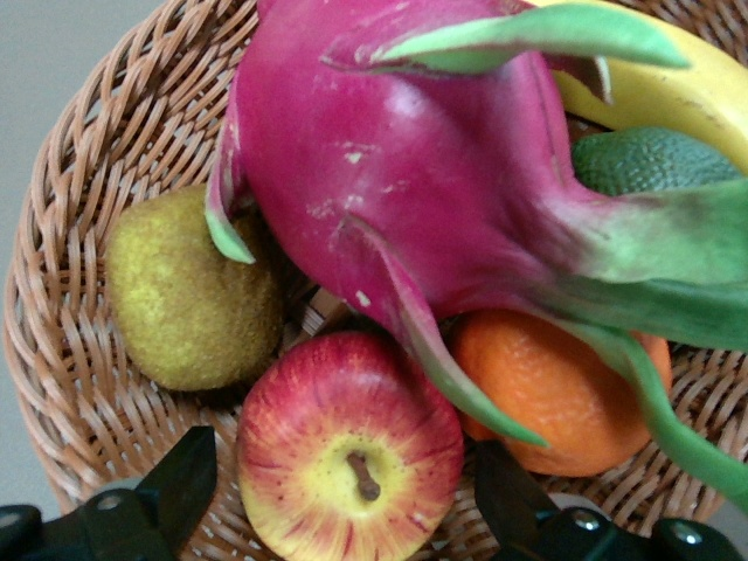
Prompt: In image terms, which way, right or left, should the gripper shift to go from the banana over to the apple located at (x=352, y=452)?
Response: left

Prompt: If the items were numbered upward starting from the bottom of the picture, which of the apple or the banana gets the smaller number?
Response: the apple

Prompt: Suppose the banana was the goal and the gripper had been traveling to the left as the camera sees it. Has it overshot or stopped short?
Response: overshot

